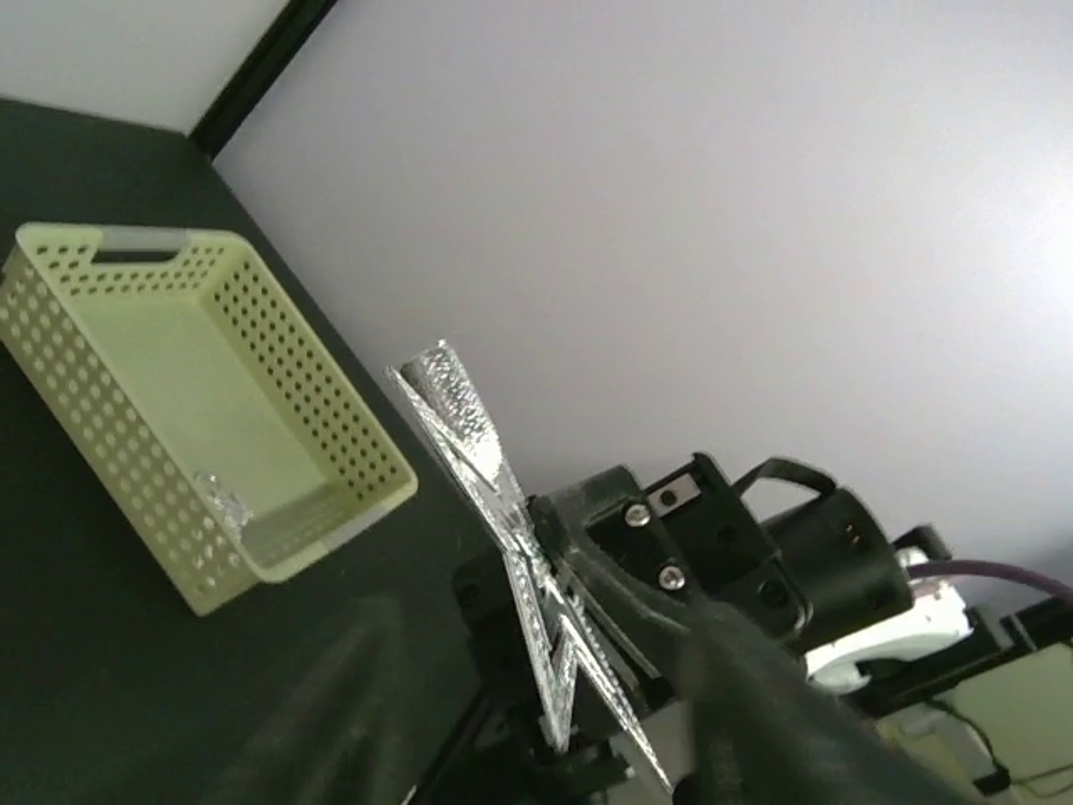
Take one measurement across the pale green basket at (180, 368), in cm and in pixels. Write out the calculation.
Real span ≈ 29.3 cm
Opposite edges: (79, 227), (316, 559)
Span in pixels = √((316 − 79)² + (559 − 227)²) = 408 px
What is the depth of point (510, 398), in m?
0.806
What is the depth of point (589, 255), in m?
0.743
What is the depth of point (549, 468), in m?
0.812
